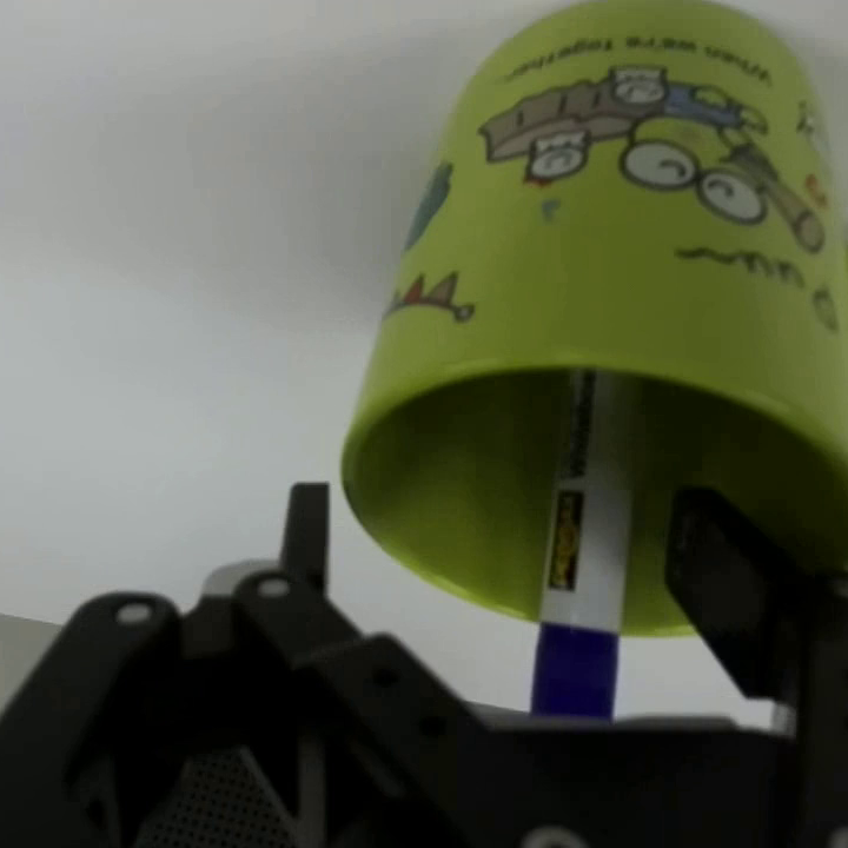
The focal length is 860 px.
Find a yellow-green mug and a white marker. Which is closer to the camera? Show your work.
Yellow-green mug: at (628, 237), depth ≈ 12.2 cm
White marker: at (598, 530), depth ≈ 16.1 cm
Compare the depths: 12.2 < 16.1
Answer: yellow-green mug
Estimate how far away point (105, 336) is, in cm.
30.3
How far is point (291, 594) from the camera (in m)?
0.119
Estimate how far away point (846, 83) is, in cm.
17.3
